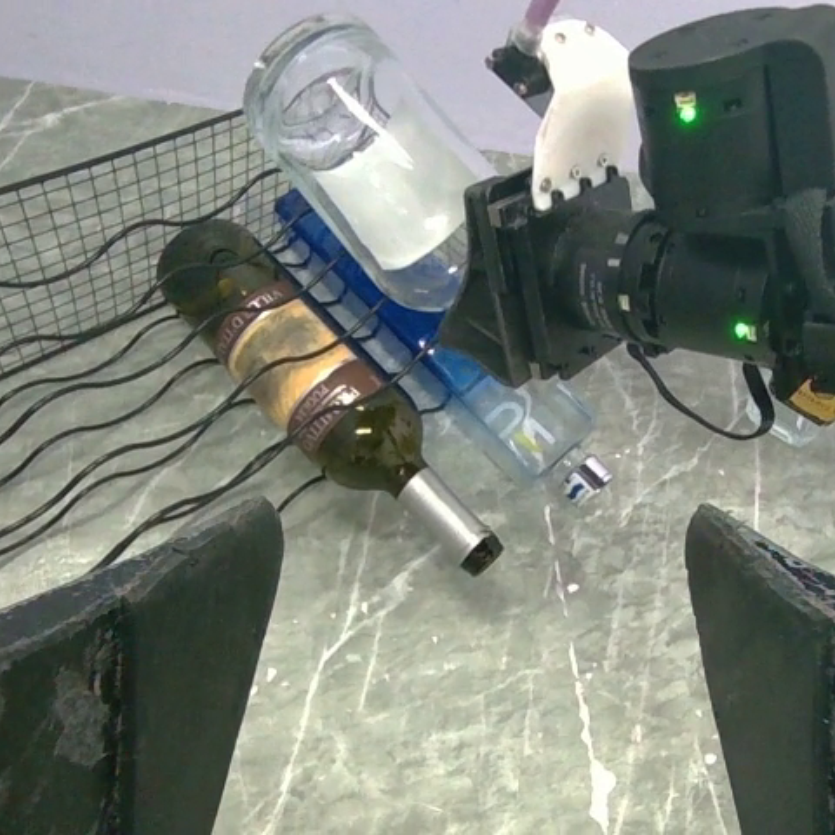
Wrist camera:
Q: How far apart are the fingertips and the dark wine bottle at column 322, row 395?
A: 32.5 centimeters
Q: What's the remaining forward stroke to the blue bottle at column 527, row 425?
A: 23.5 centimeters
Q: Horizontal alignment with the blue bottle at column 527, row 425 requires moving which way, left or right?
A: right
